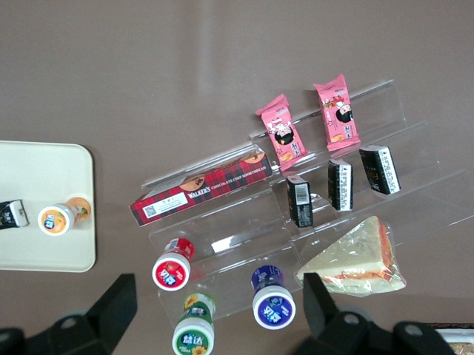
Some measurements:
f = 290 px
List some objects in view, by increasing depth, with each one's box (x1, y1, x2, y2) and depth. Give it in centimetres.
- wrapped sandwich: [296, 216, 406, 297]; 36.2 cm
- small black box: [328, 159, 353, 212]; 43.3 cm
- small black box: [359, 145, 401, 195]; 43.5 cm
- small black box: [287, 175, 313, 228]; 44.1 cm
- red plaid cookie box: [130, 152, 273, 226]; 46.6 cm
- pink snack packet: [313, 74, 360, 151]; 49.0 cm
- pink snack packet: [256, 94, 307, 171]; 50.2 cm
- white tray: [0, 141, 96, 272]; 56.5 cm
- clear acrylic display stand: [142, 81, 474, 325]; 58.0 cm

